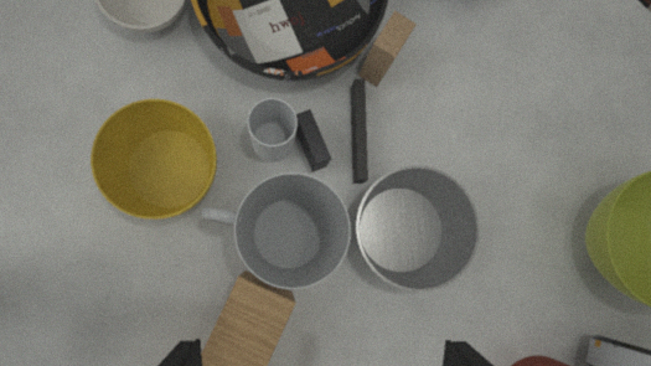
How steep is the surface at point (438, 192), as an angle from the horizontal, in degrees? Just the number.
74

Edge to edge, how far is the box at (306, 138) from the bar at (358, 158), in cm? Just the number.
2.8

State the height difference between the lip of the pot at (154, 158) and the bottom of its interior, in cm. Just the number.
4.5

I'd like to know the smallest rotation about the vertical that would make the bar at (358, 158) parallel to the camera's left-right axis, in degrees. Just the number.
89

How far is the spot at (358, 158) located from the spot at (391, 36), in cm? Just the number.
11.4

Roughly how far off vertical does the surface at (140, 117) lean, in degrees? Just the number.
15

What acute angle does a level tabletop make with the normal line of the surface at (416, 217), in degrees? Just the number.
90

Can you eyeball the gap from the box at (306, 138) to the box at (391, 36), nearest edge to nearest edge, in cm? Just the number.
7.7

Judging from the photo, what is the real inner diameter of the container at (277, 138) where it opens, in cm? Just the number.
4.2

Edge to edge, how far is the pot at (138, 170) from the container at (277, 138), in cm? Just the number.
3.4

